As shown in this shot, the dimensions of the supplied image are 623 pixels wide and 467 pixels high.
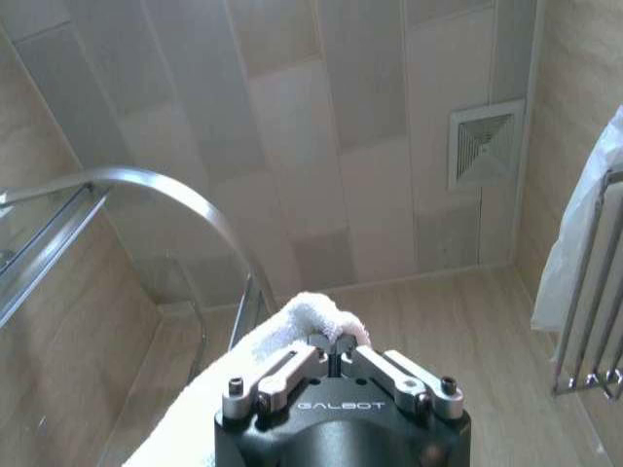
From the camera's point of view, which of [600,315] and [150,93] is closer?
[600,315]

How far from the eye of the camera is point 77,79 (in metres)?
1.32

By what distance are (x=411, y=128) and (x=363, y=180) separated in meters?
0.26

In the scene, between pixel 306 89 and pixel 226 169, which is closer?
pixel 306 89

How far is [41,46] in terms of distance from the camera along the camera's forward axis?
1266 mm

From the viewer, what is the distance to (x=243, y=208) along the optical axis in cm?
153.2

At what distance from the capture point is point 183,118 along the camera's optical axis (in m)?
1.36

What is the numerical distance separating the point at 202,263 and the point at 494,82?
4.842 ft

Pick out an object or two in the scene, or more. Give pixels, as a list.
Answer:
- towel (291, 321)

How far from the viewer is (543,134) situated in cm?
115.1

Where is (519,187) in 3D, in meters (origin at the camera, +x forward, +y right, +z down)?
(1.349, 0.874, -0.158)

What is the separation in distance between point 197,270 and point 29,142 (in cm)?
80.6

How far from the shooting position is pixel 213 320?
1.80m

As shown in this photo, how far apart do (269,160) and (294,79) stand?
0.954 ft

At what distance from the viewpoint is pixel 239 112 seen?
1.33m

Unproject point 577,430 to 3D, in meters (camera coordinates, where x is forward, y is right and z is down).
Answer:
(1.050, 0.876, 0.485)

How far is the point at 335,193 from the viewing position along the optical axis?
1.45 m
